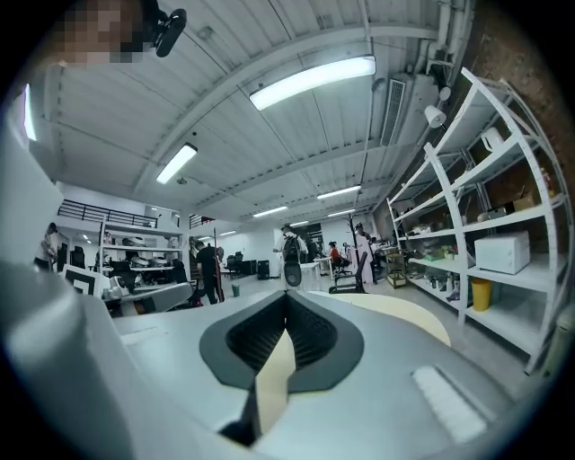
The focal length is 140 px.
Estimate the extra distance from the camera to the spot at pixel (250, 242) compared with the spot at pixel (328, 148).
approximately 9.3 ft
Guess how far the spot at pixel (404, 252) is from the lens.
approximately 8.0 ft
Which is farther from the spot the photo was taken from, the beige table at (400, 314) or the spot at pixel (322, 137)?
the spot at pixel (322, 137)
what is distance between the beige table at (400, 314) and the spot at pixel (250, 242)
approximately 16.9 ft
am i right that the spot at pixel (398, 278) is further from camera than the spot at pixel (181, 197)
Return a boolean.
false
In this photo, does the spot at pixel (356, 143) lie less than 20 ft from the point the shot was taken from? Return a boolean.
true
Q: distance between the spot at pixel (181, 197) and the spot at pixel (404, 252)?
approximately 19.0 ft
